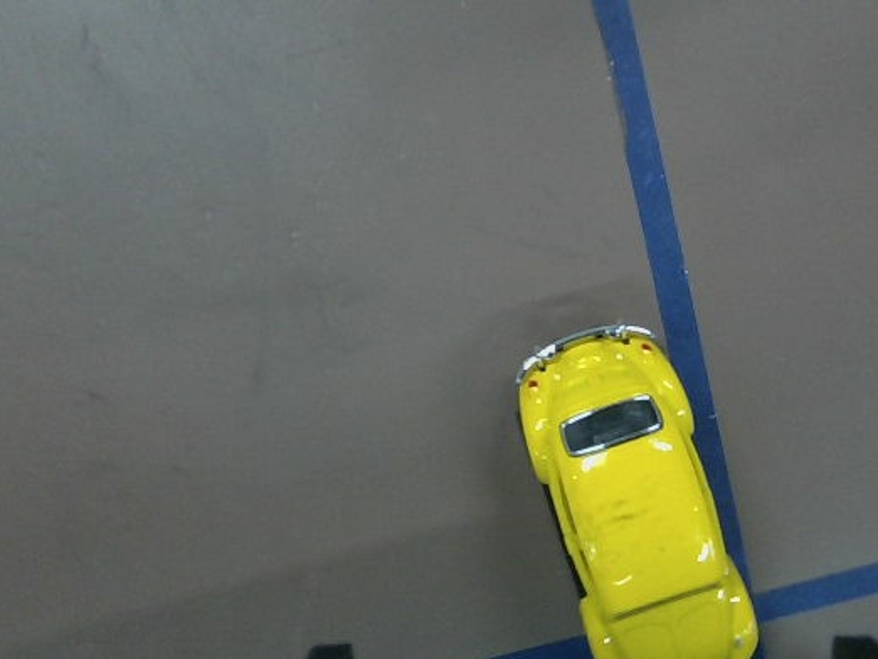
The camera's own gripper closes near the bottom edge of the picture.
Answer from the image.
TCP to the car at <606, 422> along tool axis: 4.8 centimeters
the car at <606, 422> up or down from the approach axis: up
